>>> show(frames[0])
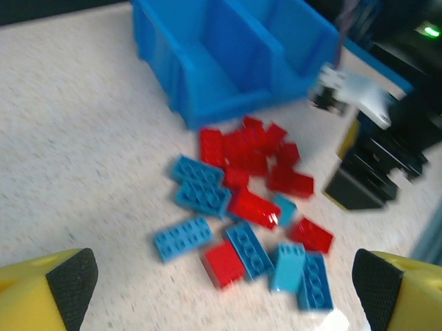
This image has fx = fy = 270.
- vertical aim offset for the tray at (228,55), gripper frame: 30 mm up.
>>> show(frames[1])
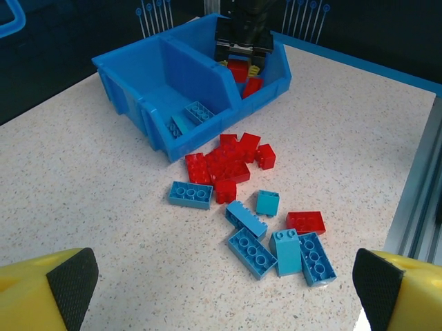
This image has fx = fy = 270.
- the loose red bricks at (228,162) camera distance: 447 mm.
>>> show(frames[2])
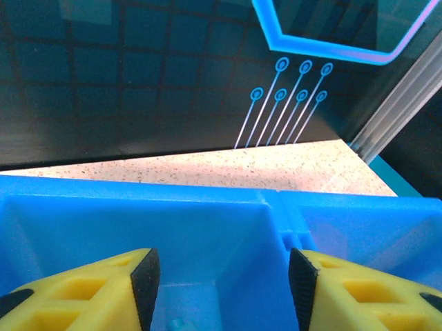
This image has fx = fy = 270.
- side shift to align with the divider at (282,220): 33 mm right.
